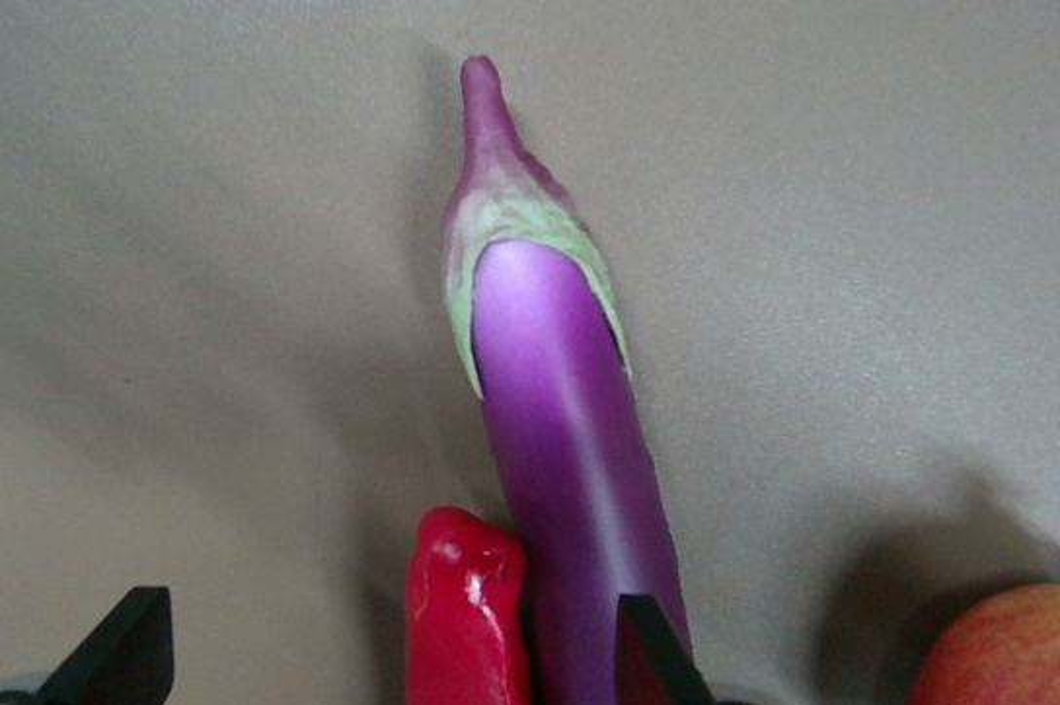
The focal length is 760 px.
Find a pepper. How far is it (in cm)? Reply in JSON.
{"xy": [468, 682], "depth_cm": 16.7}
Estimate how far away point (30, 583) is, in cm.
21.9
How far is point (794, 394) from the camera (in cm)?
19.9
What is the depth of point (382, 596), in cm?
21.6
